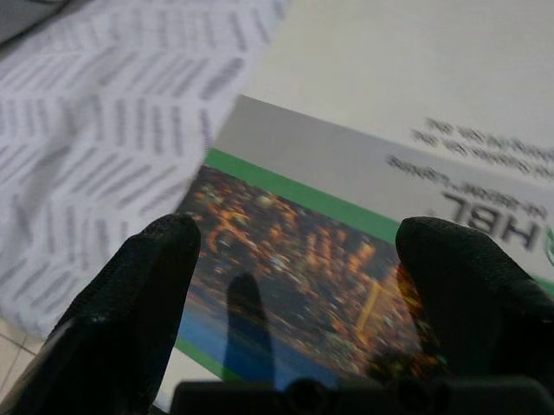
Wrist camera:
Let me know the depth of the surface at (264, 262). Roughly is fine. roughly 143 mm
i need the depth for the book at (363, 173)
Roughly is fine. roughly 143 mm
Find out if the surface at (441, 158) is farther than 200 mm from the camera no
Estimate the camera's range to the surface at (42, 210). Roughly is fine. roughly 197 mm
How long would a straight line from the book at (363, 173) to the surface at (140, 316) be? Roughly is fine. roughly 105 mm
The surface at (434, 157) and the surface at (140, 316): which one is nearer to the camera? the surface at (140, 316)
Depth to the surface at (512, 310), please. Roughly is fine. roughly 61 mm
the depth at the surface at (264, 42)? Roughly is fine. roughly 188 mm
